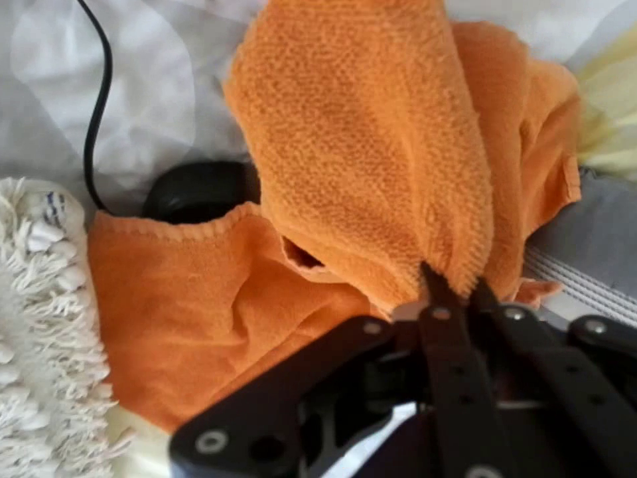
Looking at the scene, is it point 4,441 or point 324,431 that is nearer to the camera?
point 324,431

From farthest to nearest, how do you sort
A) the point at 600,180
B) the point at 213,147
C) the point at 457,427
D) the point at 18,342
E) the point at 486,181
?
the point at 600,180, the point at 213,147, the point at 18,342, the point at 486,181, the point at 457,427

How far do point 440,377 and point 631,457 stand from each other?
3.4 centimetres

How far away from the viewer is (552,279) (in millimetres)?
447

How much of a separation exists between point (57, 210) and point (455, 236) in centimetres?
21.2

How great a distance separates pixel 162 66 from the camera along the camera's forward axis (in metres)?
0.292

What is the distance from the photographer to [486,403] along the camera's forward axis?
85mm

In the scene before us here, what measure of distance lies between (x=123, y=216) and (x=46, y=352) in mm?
102

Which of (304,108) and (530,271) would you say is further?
(530,271)

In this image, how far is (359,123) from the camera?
14.9 centimetres

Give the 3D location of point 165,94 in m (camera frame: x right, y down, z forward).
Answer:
(-0.092, -0.087, 0.303)

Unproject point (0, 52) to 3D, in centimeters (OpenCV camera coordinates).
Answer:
(-16.4, -9.7, 26.7)

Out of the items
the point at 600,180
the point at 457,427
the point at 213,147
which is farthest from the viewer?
the point at 600,180

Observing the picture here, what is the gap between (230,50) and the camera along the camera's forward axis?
0.297 m

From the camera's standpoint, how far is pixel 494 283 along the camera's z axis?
148 mm

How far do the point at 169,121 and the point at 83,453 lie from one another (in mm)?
255

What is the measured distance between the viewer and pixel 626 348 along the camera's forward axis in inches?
4.15

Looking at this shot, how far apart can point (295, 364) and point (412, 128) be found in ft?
0.252

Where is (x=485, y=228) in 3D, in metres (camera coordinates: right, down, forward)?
(0.050, -0.003, 0.141)

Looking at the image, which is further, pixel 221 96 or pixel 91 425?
pixel 91 425

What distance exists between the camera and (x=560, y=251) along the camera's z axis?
439mm

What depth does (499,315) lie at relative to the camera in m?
0.125

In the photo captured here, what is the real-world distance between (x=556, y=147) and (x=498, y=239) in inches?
12.66
